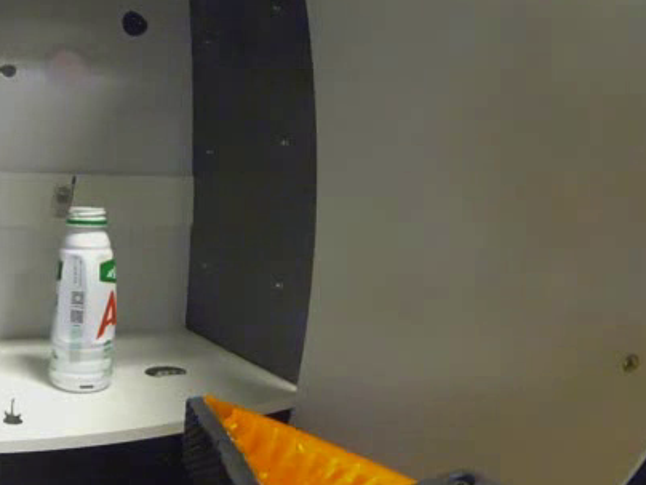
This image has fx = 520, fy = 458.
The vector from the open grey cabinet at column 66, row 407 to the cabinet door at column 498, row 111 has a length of 434 millimetres.
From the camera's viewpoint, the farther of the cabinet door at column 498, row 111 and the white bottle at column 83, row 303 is the white bottle.
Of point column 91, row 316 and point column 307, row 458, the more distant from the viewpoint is point column 91, row 316.
